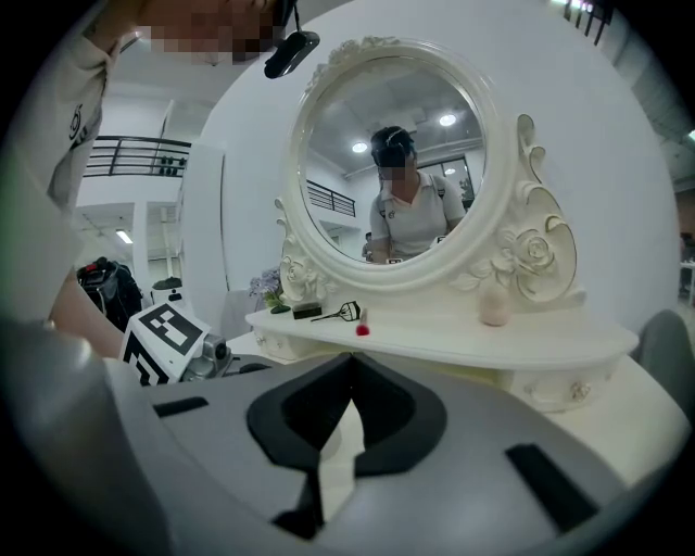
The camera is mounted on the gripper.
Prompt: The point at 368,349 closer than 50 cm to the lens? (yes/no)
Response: Yes

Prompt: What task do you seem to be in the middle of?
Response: Handling or tidying items on a vanity

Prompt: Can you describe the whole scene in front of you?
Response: A white vanity with an ornate oval mirror stands against a white wall, with a few small items on its shelf. A person in a light polo shirt with gear on their head is reflected in the mirror, and part of a person is visible at the upper left. Behind is a bright room with a black-railed upper level, and gripper jaws with black pads fill the bottom of the view.

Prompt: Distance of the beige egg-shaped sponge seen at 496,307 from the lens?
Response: ~17.9 cm

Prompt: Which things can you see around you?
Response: I can see a white vanity with an oval mirror, purple flowers, a small dark box, a black item with prongs, a small item with a red tip, a beige egg-shaped sponge, a black-and-white marker block, a dark backpack and a person.

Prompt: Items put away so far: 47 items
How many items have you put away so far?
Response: 47 items

